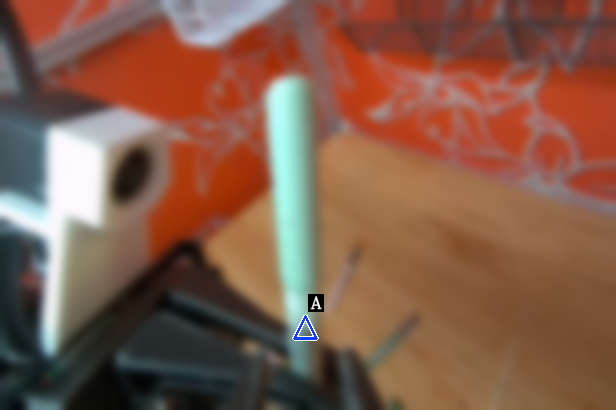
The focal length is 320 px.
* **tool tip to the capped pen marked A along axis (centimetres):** 1.0
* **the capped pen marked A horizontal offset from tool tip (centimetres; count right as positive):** 0.2
